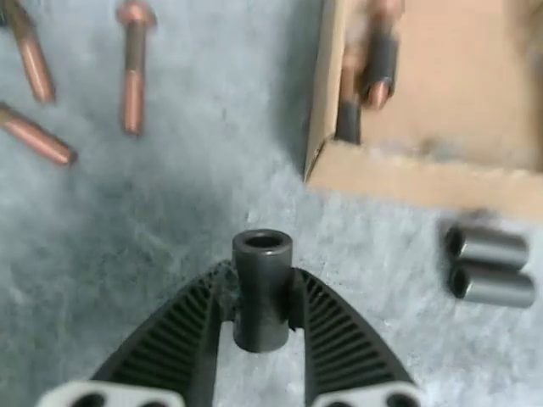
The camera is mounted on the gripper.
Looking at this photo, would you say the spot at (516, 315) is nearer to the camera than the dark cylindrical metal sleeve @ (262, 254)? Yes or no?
No

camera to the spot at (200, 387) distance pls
8.5 cm

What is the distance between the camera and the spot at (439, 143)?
22.7 cm

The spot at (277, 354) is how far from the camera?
17.1 cm

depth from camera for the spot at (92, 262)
17.5 cm

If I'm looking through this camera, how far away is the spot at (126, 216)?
18.6 cm

